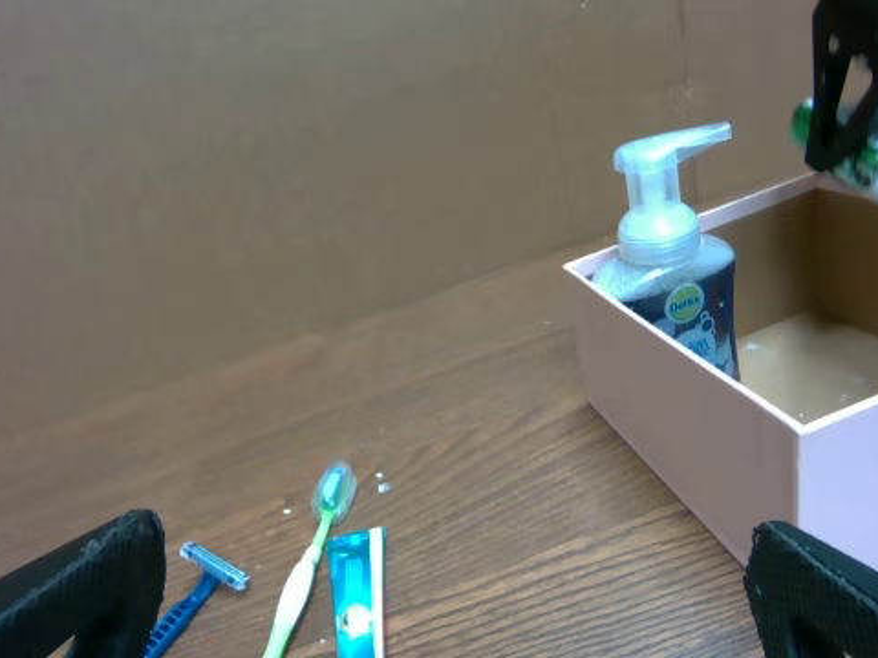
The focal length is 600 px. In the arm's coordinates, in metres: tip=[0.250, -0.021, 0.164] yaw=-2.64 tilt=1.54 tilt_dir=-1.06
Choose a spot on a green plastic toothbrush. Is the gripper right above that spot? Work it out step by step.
Green plastic toothbrush: at (335, 492)
Where the gripper would land: below the image
Gap right in the image: about -0.124 m
Gap up in the image: about 0.215 m
Image right, in the arm's axes = (cos(yaw), sin(yaw)) = (cos(-2.64), sin(-2.64)) = (-0.877, -0.481)
Image up, in the arm's axes = (-sin(yaw), cos(yaw)) = (0.481, -0.877)
Move = gap right * image right + gap up * image up = -0.124 * (-0.877, -0.481) + 0.215 * (0.481, -0.877) = (0.212, -0.129) m
Goal = tip + move = (0.250, -0.021) + (0.212, -0.129) = (0.462, -0.150) m
Length of the move = sqrt(0.212^2 + (-0.129)^2) = 0.248 m
Lined up (within 0.02 m)? 0.248 >= 0.02, so no
